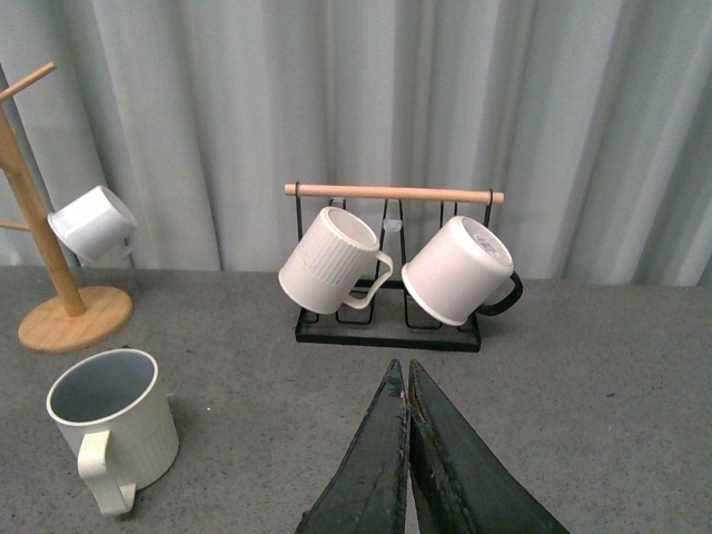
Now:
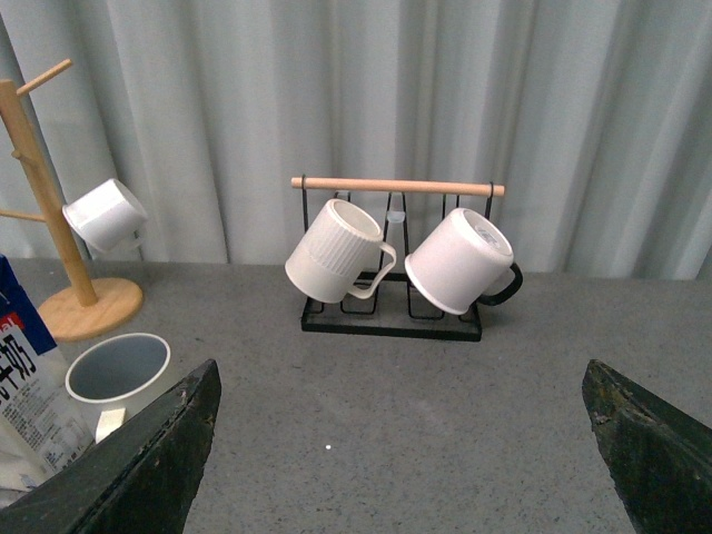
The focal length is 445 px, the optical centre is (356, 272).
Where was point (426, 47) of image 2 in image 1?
[423, 49]
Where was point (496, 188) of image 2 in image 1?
[495, 195]
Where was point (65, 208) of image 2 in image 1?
[50, 216]
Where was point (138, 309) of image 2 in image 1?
[128, 319]
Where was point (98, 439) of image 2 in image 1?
[80, 466]
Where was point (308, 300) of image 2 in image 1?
[302, 310]
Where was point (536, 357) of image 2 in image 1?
[537, 368]
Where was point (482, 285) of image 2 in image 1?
[481, 296]
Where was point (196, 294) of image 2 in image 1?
[187, 303]
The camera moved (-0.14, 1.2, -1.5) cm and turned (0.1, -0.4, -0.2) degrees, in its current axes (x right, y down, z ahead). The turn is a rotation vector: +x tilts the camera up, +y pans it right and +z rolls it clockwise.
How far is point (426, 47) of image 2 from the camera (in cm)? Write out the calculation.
Same point in image 1: (423, 49)
Lens distortion: small
Corrected for the turn = (423, 49) rotated by (-0.1, 0.4, 0.2) degrees = (427, 50)
Parallax in y = 50 − 47 = 3 px, too small to triangulate
Estimated depth ≈ 56.3 cm
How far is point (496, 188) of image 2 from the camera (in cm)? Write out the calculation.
Same point in image 1: (495, 195)
Lens distortion: small
Corrected for the turn = (495, 195) rotated by (-0.1, 0.4, 0.2) degrees = (499, 196)
Parallax in y = 196 − 188 = 8 px, too small to triangulate
Estimated depth ≈ 50.3 cm
